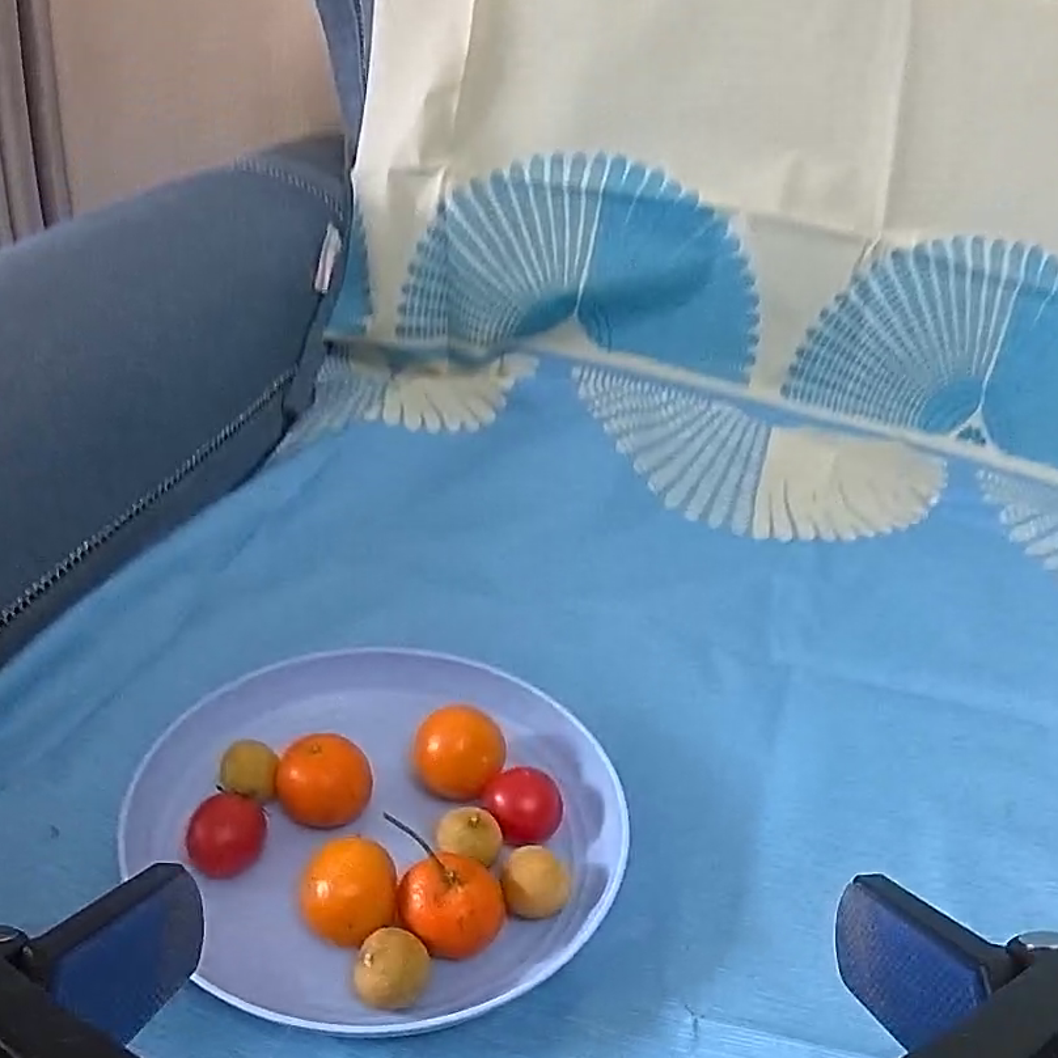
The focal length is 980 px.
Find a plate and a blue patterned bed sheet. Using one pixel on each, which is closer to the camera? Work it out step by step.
Plate: at (266, 960), depth ≈ 33.1 cm
Blue patterned bed sheet: at (949, 706), depth ≈ 45.7 cm
Depths: 33.1 < 45.7
Closer: plate
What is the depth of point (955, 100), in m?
0.543
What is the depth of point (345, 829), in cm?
38.4
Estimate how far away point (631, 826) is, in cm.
39.9
